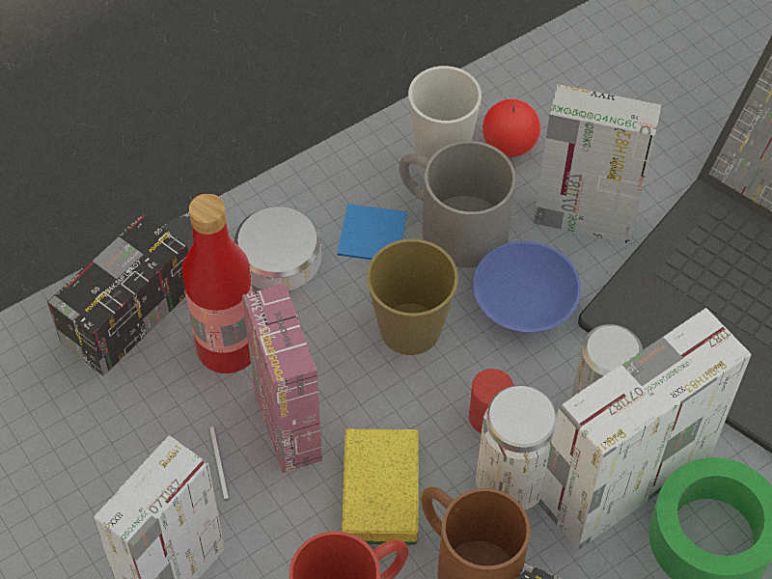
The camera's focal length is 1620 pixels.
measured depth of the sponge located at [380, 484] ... 145 centimeters.
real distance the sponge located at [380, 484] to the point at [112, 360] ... 29 centimeters.
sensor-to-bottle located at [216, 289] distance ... 142 centimeters.
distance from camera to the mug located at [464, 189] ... 164 centimeters.
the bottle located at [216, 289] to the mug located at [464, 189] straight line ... 33 centimeters.
